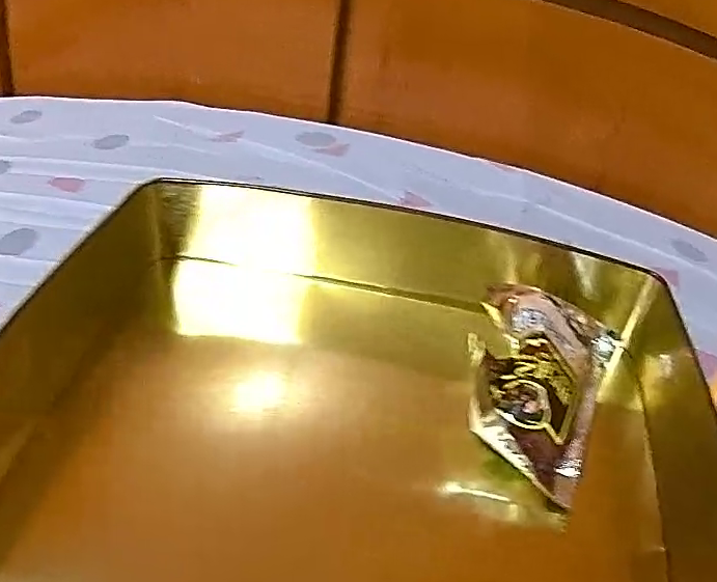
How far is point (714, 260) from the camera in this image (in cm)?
44.7

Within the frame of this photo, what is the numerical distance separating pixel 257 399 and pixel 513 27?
0.374m

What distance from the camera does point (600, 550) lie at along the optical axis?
0.222 m

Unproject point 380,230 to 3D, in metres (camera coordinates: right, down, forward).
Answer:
(0.011, -0.031, 0.321)

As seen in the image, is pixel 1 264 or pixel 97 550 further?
pixel 1 264

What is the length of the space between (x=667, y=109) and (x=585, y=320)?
281 millimetres

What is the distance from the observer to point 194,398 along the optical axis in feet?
0.868

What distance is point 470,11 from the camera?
0.478 metres

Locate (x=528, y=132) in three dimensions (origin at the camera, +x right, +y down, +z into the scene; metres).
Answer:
(0.141, -0.140, 0.519)

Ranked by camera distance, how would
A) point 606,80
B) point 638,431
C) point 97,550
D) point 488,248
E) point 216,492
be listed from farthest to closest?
point 606,80, point 488,248, point 638,431, point 216,492, point 97,550

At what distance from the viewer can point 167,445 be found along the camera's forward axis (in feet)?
0.794

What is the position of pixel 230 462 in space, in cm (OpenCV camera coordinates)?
(-5.0, 6.6, 23.9)

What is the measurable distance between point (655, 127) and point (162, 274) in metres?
0.402

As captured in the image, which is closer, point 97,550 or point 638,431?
point 97,550

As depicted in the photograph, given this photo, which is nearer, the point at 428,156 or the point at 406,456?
the point at 406,456

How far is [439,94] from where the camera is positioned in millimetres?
523

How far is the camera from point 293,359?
290mm

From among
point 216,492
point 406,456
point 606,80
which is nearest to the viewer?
point 216,492

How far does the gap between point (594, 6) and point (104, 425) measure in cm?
45.4

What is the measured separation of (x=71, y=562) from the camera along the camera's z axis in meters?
0.192

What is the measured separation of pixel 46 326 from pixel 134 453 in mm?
66

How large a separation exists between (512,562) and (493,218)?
0.258m

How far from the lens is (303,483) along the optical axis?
0.235m
